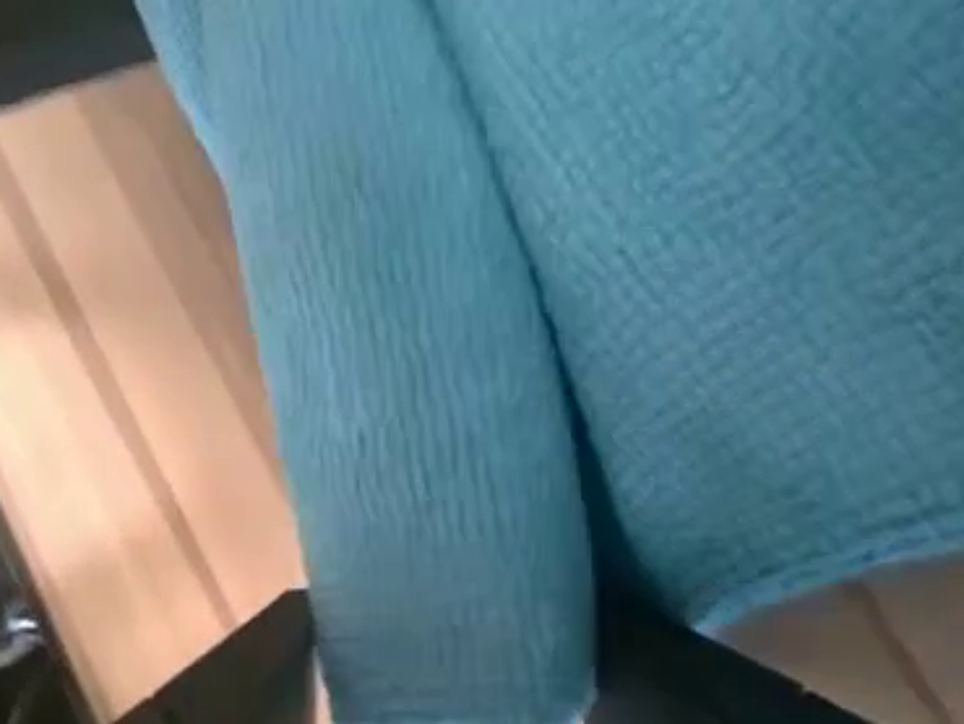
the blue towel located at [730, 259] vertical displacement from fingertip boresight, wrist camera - 4.7 centimeters up
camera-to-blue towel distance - 7.7 centimeters
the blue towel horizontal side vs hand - Right
